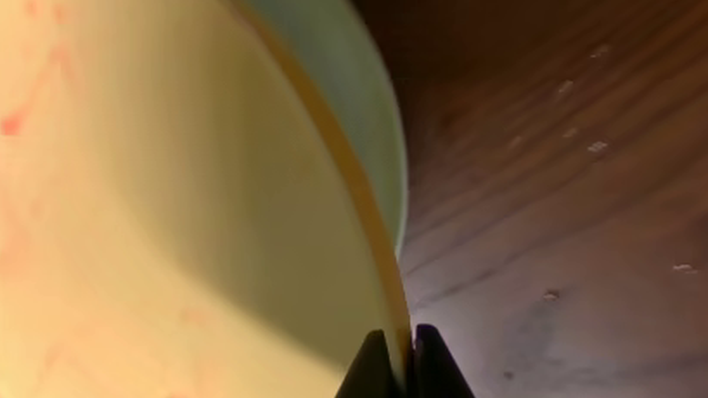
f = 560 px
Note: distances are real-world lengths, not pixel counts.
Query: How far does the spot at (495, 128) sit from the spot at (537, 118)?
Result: Straight line: 1.4 centimetres.
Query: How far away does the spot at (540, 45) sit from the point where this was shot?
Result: Close to 17.3 centimetres.
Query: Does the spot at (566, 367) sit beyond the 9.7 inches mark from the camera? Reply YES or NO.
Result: NO.
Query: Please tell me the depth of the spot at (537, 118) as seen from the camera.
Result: It's about 17.7 centimetres away.
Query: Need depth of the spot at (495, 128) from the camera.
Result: Depth: 17.9 centimetres.
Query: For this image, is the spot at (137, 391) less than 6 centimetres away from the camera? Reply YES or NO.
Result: NO.
